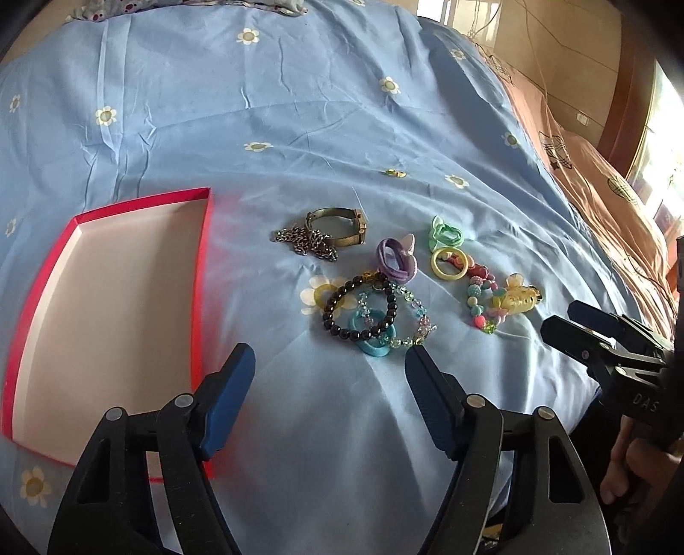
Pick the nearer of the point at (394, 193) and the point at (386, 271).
the point at (386, 271)
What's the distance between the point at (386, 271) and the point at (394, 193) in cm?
14.0 centimeters
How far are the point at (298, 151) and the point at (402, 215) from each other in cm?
20.0 centimeters
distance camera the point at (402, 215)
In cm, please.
28.8 centimeters
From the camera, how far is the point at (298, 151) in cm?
37.1 centimeters
